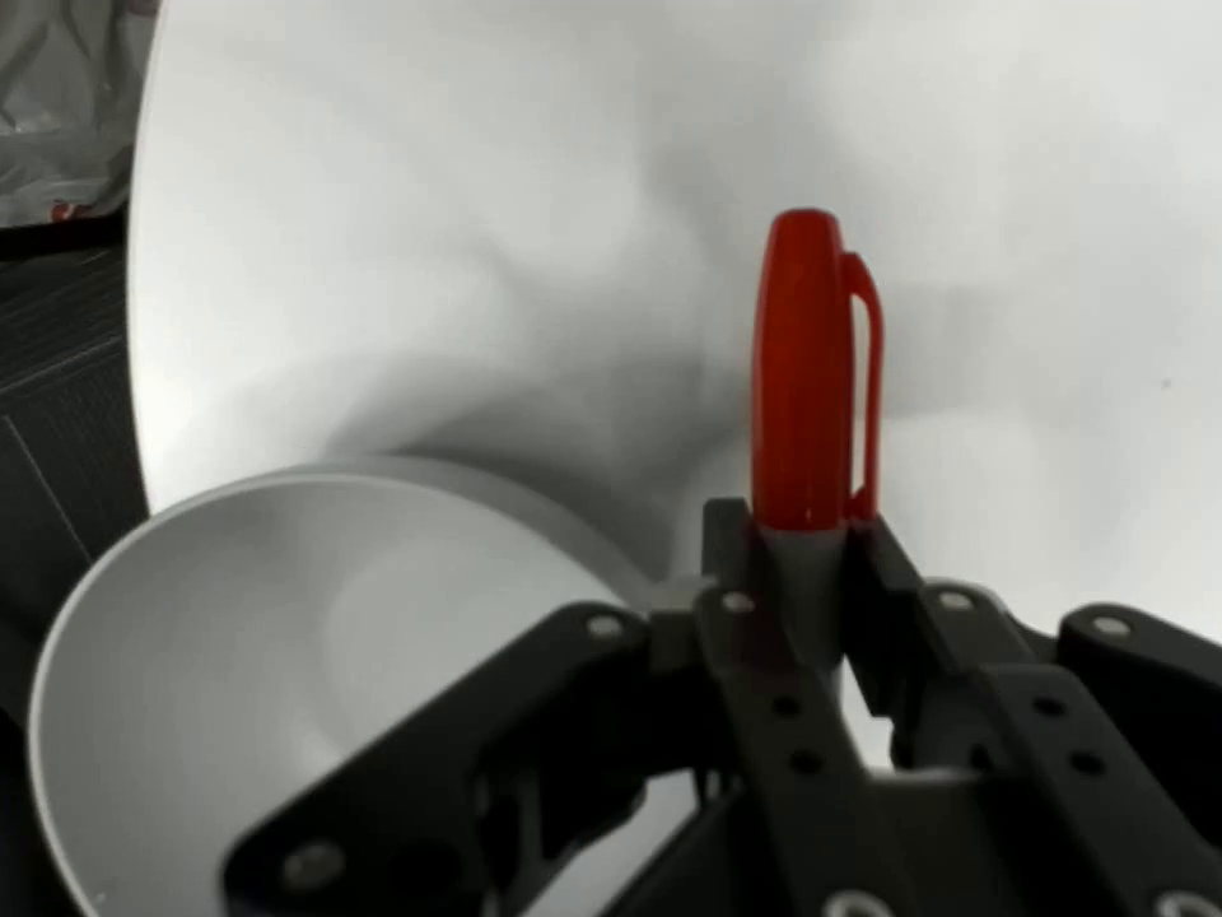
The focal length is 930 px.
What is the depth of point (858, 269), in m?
0.16
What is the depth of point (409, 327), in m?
0.24
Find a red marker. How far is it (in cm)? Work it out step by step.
Position in the image: (817, 275)
Opposite edges: (811, 530), (823, 211)
Apparent size = √((823 - 811)² + (530 - 211)²) = 319 px
Actual size ≈ 5.3 cm
Depth = focal length × actual size / apparent size = 930 × 5.3 / 319 = 15.5 cm
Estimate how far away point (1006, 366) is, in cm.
22.4
